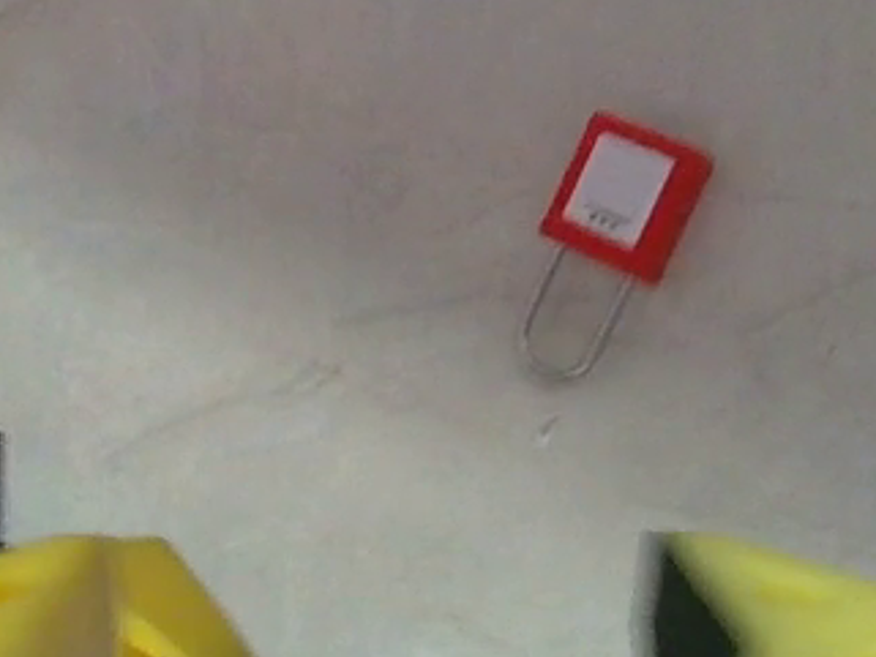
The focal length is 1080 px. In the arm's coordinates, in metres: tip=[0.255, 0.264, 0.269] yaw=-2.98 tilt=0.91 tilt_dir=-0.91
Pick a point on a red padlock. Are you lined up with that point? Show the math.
Red padlock: pixel (626, 197)
Going straight down, the gripper lands at: (858, 537)
Gap right in the image ≈ -0.051 m
Gap up in the image ≈ 0.104 m
Image right, in the arm's axes = (cos(yaw), sin(yaw)) = (cos(-2.98), sin(-2.98)) = (-0.987, -0.161)
Image up, in the arm's axes = (-sin(yaw), cos(yaw)) = (0.161, -0.987)
Move = gap right × image right + gap up × image up = -0.051 × (-0.987, -0.161) + 0.104 × (0.161, -0.987) = (0.067, -0.094) m
Goal = tip + move = (0.255, 0.264) + (0.067, -0.094) = (0.322, 0.170) m
Length of the move = √(0.067² + (-0.094)²) = 0.115 m
Lined up (within 0.02 m)? 0.115 ≥ 0.02, so no
